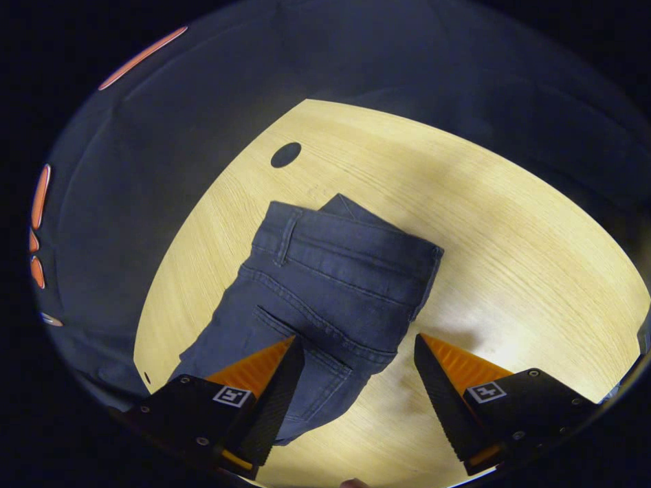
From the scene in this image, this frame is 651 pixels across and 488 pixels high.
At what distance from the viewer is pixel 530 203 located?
0.15m

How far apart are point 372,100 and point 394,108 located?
0.215ft

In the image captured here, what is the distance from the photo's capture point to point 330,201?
244 mm

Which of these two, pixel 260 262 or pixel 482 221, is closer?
pixel 482 221

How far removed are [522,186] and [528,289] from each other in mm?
125

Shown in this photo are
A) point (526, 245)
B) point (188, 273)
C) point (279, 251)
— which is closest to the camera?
point (526, 245)

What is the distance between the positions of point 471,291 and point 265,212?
10.24 inches

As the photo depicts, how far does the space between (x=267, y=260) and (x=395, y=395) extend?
203mm

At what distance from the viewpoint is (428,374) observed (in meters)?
0.10

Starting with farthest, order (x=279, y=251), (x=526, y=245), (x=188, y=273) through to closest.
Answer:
1. (x=188, y=273)
2. (x=279, y=251)
3. (x=526, y=245)

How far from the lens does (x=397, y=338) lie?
16.1 centimetres

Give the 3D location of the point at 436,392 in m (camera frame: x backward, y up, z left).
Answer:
(-0.083, -0.093, -0.058)

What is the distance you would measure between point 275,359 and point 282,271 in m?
0.12

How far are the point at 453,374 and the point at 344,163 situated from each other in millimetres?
268

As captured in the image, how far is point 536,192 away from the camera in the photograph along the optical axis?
0.484 ft

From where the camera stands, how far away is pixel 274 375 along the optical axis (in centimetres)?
9.7

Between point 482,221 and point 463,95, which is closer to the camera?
point 482,221

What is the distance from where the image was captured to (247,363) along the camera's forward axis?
0.349 feet

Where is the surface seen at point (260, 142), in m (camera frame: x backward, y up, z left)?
(-0.372, 0.220, 0.129)

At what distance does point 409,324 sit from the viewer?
165 millimetres

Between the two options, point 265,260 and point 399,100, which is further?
point 399,100

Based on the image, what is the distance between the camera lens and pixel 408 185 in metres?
0.21

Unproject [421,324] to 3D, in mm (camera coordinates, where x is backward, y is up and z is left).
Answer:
(-164, -79, -81)
